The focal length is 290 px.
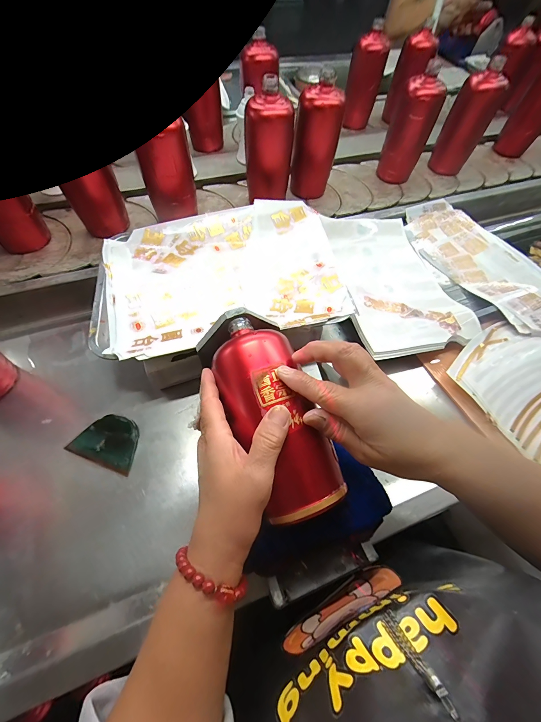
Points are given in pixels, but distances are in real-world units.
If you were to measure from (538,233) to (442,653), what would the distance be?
0.820m

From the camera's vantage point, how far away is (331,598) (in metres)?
0.302

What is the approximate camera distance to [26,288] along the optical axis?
0.438 metres

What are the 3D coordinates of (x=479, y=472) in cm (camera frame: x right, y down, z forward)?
(16.2, 8.6, 22.4)

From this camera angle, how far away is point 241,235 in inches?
19.53

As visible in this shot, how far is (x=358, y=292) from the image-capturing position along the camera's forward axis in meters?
0.479

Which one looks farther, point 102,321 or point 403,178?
point 403,178

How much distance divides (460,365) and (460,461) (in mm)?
231

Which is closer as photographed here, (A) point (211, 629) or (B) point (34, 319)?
(A) point (211, 629)

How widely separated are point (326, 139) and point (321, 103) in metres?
0.054

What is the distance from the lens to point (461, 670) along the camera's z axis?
16.0 centimetres

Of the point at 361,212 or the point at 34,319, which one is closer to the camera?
the point at 34,319

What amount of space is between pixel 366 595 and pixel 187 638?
0.189 m

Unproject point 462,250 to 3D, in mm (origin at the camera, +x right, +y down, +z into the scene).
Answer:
(369, -211, 554)

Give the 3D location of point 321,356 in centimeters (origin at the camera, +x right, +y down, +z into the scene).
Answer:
(4.2, -0.4, 23.8)

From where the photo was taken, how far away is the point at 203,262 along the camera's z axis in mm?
457

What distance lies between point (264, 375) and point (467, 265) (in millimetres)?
509

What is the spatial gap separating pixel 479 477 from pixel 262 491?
17.0cm

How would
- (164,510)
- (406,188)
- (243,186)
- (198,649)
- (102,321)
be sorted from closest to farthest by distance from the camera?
(198,649)
(164,510)
(102,321)
(243,186)
(406,188)

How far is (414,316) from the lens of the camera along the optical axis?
1.447 ft

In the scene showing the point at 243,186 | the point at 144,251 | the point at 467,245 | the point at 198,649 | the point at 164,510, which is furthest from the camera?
the point at 243,186

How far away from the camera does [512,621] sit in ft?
0.519

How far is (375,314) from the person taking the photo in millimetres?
451
